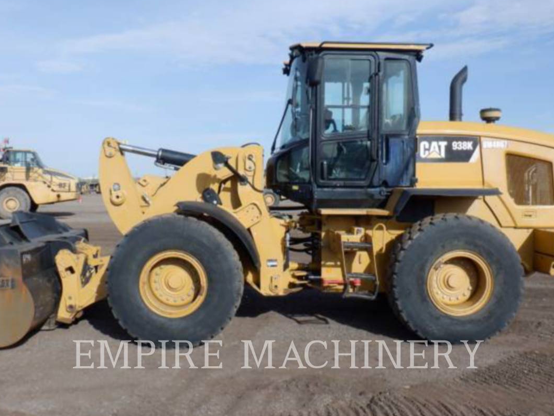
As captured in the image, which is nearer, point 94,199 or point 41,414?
point 41,414

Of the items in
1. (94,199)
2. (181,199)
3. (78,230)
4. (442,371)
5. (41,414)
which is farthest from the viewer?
(94,199)

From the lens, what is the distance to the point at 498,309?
535 cm

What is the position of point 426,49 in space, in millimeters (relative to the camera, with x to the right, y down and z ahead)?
(1454, -1543, 5607)

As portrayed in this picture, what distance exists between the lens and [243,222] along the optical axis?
5.42 metres

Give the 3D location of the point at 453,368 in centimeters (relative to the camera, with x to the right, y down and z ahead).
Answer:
(146, 132, 477)

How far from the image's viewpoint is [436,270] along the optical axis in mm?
5396

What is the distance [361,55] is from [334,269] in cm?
211

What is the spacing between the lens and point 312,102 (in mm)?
5580

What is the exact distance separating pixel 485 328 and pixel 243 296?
10.1 feet

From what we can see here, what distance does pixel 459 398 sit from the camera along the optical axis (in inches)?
162

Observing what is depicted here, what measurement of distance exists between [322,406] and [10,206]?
18.6 meters

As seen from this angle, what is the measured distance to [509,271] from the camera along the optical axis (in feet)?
17.5

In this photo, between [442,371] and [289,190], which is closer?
[442,371]

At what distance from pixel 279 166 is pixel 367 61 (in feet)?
4.70

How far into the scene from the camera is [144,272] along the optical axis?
16.8 feet

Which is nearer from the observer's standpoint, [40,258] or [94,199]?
[40,258]

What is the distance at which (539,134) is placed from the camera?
6082 millimetres

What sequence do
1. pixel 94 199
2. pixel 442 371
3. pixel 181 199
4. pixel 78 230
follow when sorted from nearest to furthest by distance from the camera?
1. pixel 442 371
2. pixel 181 199
3. pixel 78 230
4. pixel 94 199

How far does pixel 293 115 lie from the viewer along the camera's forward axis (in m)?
6.01

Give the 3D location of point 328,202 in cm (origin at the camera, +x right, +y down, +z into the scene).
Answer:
(51, -6, 569)

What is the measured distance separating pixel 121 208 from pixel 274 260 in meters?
1.59

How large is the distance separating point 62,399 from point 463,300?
11.9 feet
